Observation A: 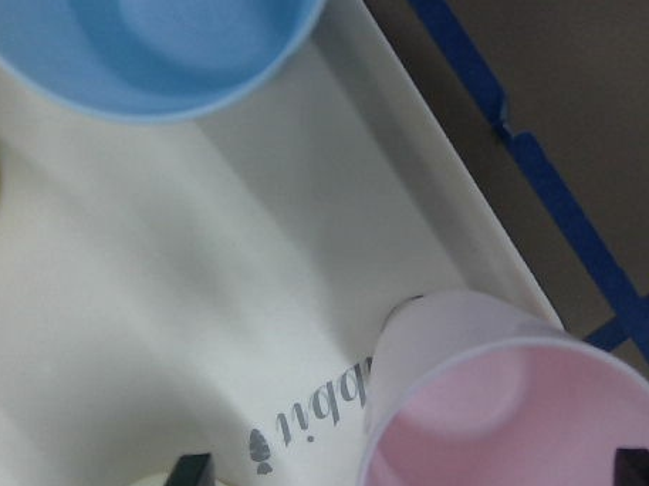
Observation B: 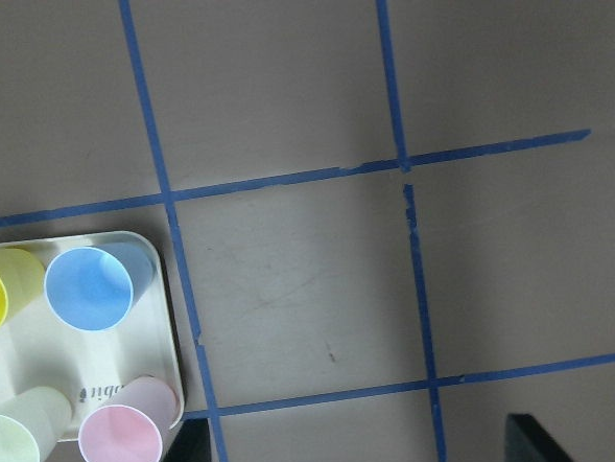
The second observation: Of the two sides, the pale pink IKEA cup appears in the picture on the left.
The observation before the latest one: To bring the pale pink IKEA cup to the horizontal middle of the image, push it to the left.
